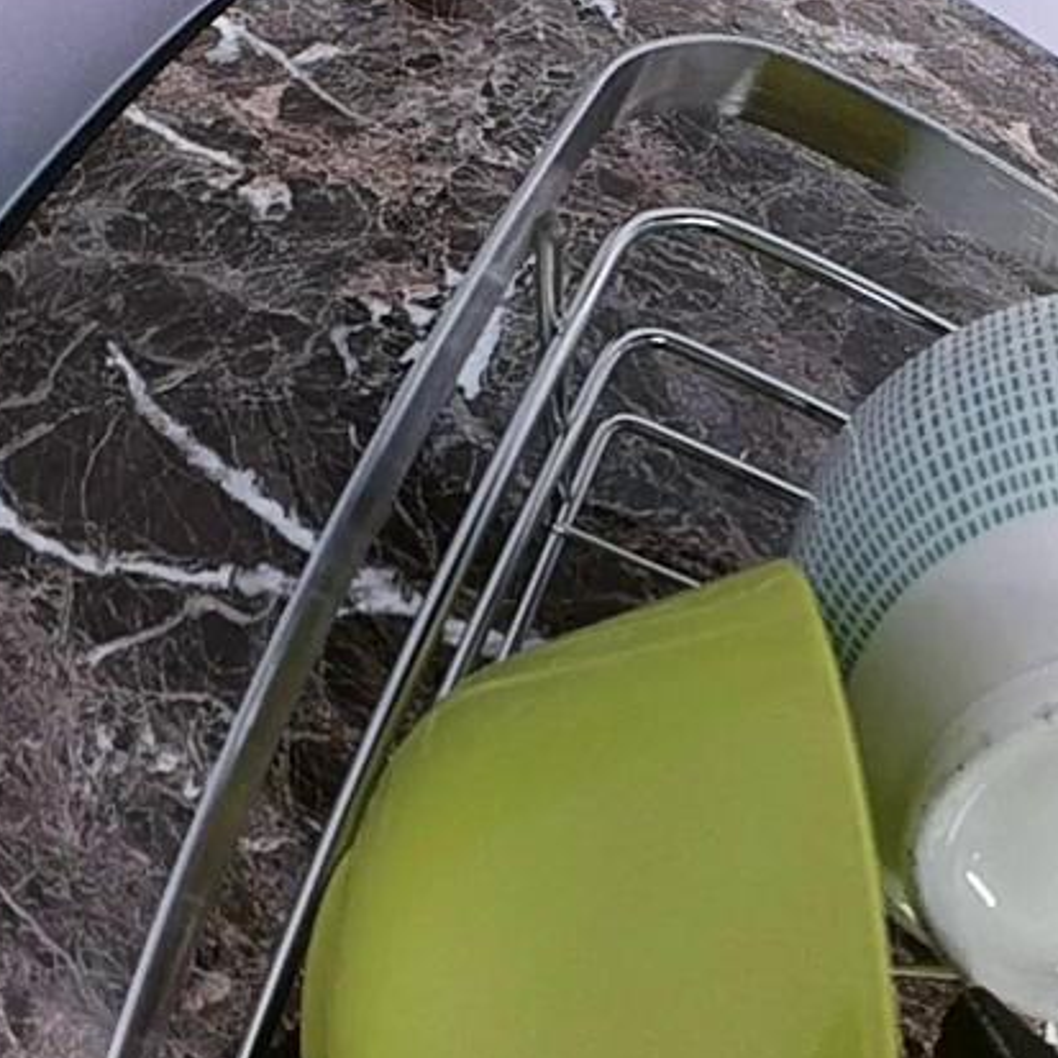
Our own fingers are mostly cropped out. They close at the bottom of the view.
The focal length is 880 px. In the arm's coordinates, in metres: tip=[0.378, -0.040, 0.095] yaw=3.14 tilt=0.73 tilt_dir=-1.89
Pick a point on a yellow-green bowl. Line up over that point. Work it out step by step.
Yellow-green bowl: at (598, 974)
Where the gripper would land: (658, 1048)
Gap right in the image ≈ -0.014 m
Gap up in the image ≈ 0.015 m
Image right, in the arm's axes = (cos(yaw), sin(yaw)) = (cos(3.14), sin(3.14)) = (-1.000, 0.002)
Image up, in the arm's axes = (-sin(yaw), cos(yaw)) = (-0.002, -1.000)
Move = gap right × image right + gap up × image up = -0.014 × (-1.000, 0.002) + 0.015 × (-0.002, -1.000) = (0.014, -0.015) m
Goal = tip + move = (0.378, -0.040) + (0.014, -0.015) = (0.392, -0.055) m
Distance to move = √(0.014² + (-0.015)²) = 0.021 m
Lined up to begin with (within 0.02 m)? 0.021 ≥ 0.02, so no
